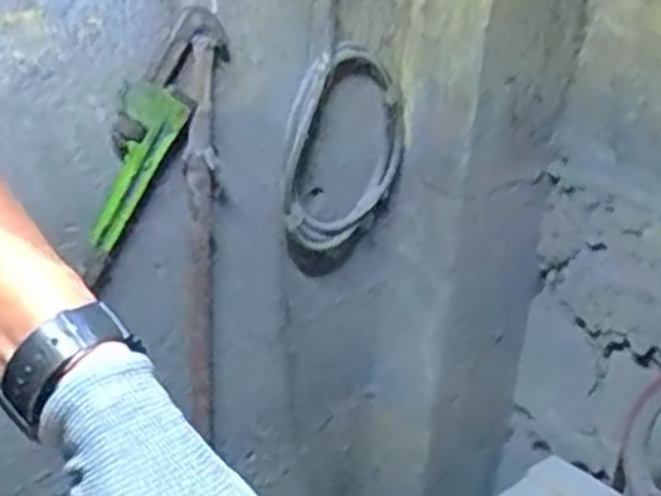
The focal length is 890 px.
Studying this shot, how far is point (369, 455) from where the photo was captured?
48.79 inches

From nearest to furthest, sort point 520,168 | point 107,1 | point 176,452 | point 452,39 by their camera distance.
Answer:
point 176,452 → point 107,1 → point 452,39 → point 520,168

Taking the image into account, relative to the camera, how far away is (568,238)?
1145 mm

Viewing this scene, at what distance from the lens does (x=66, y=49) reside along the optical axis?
2.453 ft

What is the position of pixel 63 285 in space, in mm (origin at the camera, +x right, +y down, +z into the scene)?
(-116, 16, 386)

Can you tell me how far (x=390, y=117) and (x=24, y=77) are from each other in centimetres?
43.4

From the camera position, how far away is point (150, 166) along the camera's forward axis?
2.727 feet

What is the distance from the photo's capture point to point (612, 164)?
42.64 inches

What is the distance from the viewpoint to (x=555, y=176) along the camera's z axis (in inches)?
43.95

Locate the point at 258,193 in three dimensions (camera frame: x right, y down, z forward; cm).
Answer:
(-7.5, -5.8, 93.4)

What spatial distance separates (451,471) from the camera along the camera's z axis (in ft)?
4.201

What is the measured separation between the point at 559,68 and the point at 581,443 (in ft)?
1.682

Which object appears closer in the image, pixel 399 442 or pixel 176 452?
pixel 176 452

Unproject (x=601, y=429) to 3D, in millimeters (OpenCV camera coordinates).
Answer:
(361, 243, 1192)

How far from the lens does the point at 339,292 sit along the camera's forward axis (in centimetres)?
116.4

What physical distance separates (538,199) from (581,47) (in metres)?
0.197

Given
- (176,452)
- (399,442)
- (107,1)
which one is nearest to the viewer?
(176,452)

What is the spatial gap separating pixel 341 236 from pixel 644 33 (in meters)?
0.422

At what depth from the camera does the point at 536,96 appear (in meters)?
1.067

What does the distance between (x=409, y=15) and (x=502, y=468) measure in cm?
67.5

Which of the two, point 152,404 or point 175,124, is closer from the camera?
point 152,404

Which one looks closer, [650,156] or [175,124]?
[175,124]

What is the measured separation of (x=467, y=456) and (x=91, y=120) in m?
0.765
